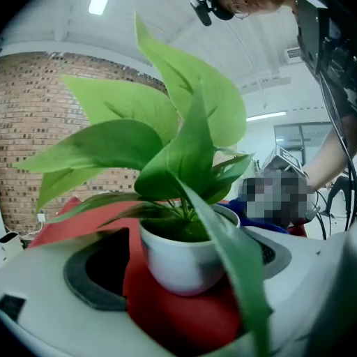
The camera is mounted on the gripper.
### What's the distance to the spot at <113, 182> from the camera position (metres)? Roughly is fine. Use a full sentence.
The spot at <113, 182> is at a depth of 1.25 metres.

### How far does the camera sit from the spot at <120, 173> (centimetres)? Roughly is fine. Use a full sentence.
The range from the camera to the spot at <120, 173> is 130 centimetres.

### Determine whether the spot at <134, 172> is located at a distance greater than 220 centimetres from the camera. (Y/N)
N

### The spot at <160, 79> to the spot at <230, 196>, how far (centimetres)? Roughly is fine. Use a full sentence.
distance from the spot at <160, 79> to the spot at <230, 196> is roughly 300 centimetres

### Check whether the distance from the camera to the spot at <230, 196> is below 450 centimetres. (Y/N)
Y

